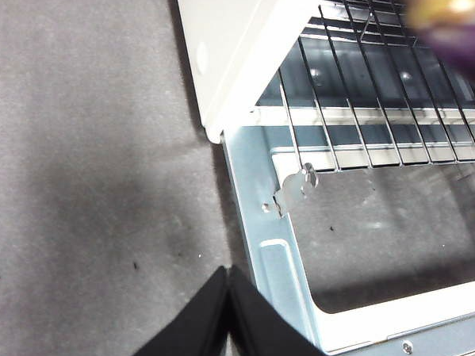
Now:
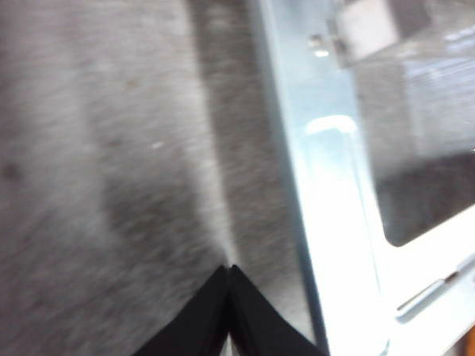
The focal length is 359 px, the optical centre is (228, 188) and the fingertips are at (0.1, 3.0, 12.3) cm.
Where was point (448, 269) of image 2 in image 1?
[376, 336]
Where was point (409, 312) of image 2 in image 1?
[339, 354]
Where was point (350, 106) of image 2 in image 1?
[285, 234]
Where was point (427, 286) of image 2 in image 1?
[356, 343]
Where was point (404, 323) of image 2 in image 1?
out of view
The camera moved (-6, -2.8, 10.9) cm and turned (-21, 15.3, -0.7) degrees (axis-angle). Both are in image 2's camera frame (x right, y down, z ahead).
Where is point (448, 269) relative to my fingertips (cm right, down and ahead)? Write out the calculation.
Same point in image 1: (376, 336)
Lens distortion: small
With the camera's turn undone = (376, 336) rotated by (21, -15.3, 0.7) degrees = (265, 192)
Shift in x = 265 - 448 = -183 px
Pixels from centre = 265 - 228 = 37 px
Depth = (focal length * move right - pixels from centre * move ahead) / shift = (359 * (-6) - 37 * 10.9) / (-183) = (-2154 - 403.3) / (-183) = -2557.3 / (-183) = 14.0 cm
Right of the camera = (x - centre x) * depth / focal length = (448 - 228) * 14.0 / 359 = 8.6 cm
Down from the camera = (y - centre y) * depth / focal length = (269 - 188) * 14.0 / 359 = 3.2 cm
Offset = (right, down, depth) - fingertips = (8.6, 3.2, 14.0) - (0.1, 3.0, 12.3) = (8.5, 0.2, 1.7) cm
Is that point where the fingertips would close? no
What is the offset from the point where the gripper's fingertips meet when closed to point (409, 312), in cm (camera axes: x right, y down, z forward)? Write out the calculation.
Same point in image 1: (339, 354)
Lens distortion: small
With the camera's turn undone = (339, 354) rotated by (21, -15.3, 0.7) degrees = (233, 208)
Shift in x = 233 - 409 = -176 px
Pixels from centre = 233 - 228 = 5 px
Depth = (focal length * move right - pixels from centre * move ahead) / shift = (359 * (-6) - 5 * 10.9) / (-176) = (-2154 - 54.5) / (-176) = -2208.5 / (-176) = 12.5 cm
Right of the camera = (x - centre x) * depth / focal length = (409 - 228) * 12.5 / 359 = 6.3 cm
Down from the camera = (y - centre y) * depth / focal length = (312 - 188) * 12.5 / 359 = 4.3 cm
Offset = (right, down, depth) - fingertips = (6.3, 4.3, 12.5) - (0.1, 3.0, 12.3) = (6.2, 1.3, 0.2) cm
Is that point where the fingertips would close? no
